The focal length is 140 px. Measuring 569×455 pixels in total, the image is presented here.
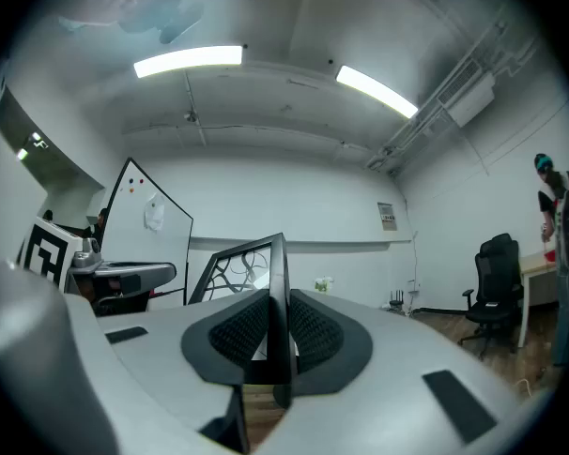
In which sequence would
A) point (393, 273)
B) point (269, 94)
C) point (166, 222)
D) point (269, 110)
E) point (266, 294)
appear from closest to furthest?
point (266, 294) < point (166, 222) < point (269, 94) < point (269, 110) < point (393, 273)

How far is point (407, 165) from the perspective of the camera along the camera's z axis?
2.290m

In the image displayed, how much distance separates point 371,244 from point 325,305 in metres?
2.613

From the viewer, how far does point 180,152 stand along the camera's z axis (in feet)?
6.196

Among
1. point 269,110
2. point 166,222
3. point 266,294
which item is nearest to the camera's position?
point 266,294

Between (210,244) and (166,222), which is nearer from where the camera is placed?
(166,222)

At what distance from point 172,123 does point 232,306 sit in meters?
2.771

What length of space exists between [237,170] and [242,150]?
433 mm

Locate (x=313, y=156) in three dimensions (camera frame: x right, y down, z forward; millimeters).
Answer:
(520, -1283, 2346)

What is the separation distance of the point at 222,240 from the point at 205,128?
5.420ft

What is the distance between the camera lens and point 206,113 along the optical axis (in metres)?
1.631

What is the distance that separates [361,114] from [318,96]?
756 mm

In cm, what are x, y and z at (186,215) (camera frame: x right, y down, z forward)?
(-118.2, -14.0, 149.3)

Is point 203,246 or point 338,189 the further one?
point 338,189

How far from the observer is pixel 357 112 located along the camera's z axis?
1.665m

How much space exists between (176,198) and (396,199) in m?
3.958

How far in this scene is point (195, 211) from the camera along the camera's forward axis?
5.567ft

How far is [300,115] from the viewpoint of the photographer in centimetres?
182.4

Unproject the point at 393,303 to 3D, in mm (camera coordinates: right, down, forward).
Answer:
(1689, 1189, 1735)

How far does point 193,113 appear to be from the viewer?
1.300 metres

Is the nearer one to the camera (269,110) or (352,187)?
(269,110)

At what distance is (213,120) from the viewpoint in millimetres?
1629

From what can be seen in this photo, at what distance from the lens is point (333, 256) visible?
204.6 cm
